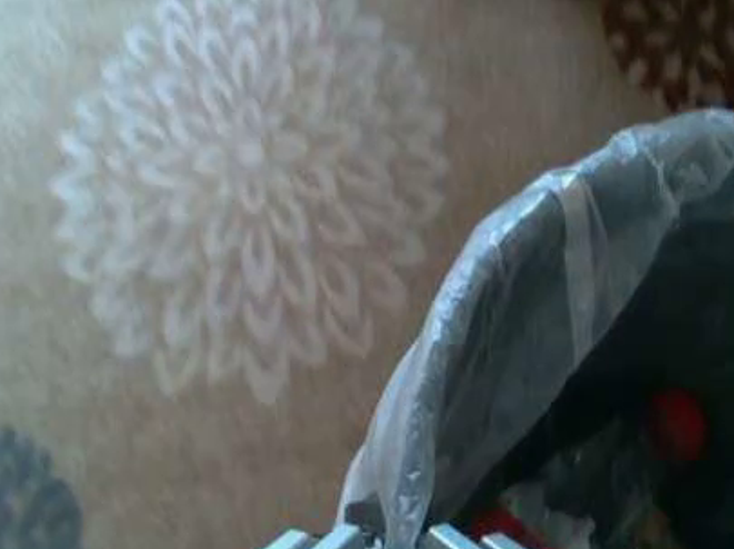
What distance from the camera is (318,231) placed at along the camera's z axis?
2.177 feet

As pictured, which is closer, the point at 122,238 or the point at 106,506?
the point at 106,506

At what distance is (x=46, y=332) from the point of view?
2.113ft

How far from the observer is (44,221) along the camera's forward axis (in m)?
0.672

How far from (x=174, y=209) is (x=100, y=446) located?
0.691ft

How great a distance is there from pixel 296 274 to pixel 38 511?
1.053ft

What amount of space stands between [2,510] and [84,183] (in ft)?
0.920

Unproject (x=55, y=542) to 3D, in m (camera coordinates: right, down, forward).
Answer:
(-0.312, 0.201, 0.569)

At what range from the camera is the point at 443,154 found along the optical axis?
0.703 metres

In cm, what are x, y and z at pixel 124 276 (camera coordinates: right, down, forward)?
(-27.4, 0.2, 65.8)

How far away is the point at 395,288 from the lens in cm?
65.0

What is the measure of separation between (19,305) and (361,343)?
0.389 metres

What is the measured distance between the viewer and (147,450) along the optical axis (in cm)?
60.2

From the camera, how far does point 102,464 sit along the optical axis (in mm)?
597

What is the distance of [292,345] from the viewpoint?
631 millimetres

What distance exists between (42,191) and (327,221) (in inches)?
13.15

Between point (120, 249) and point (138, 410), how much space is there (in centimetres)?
14.5

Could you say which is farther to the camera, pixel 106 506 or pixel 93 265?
pixel 93 265

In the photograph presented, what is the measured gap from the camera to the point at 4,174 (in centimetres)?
68.9

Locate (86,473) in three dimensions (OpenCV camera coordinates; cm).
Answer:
(-29.1, 15.5, 59.4)
